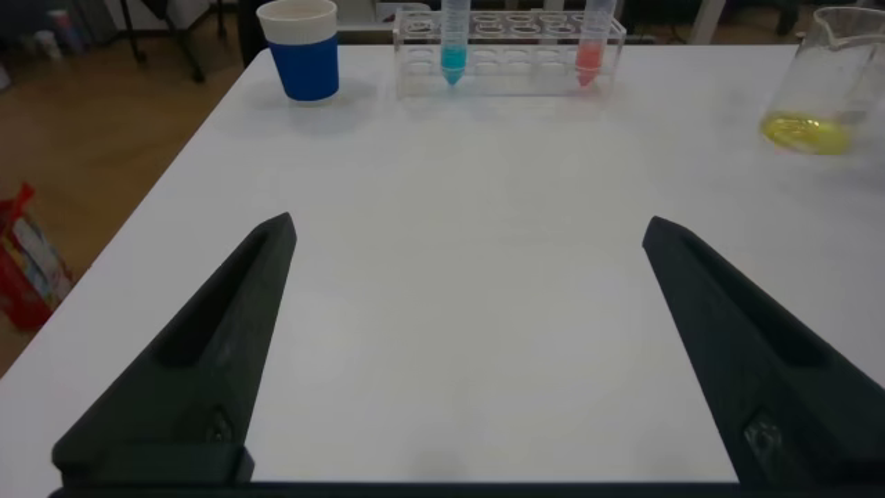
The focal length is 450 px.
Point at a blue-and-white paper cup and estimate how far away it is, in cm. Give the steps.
Position in the image: (299, 25)
Endpoints: (271, 51), (336, 50)
Span in pixels = sqrt((336 - 271)**2 + (51 - 50)**2) = 65 px
Real span ~ 6.4 cm
Distance from the camera = focal length * real span / span in pixels = 450 * 6.4 / 65 = 44.3 cm
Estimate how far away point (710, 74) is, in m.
0.55
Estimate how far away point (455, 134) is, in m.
0.44
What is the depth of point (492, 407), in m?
0.24
